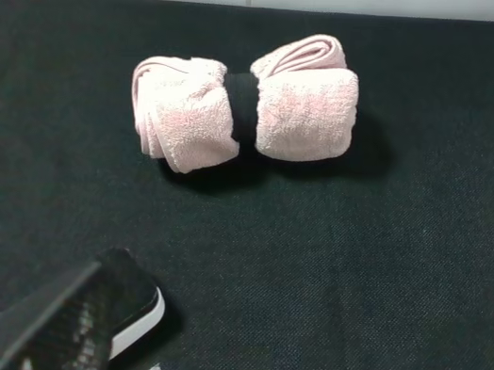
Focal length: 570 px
**Question:** aligned with the pink towel roll at (247, 103) within 4 centimeters? Answer yes or no.
**Answer:** No

**Question:** how far ahead along the gripper direction is the pink towel roll at (247, 103)
Give it in cm. A rough figure will do.
**Answer:** 34 centimeters

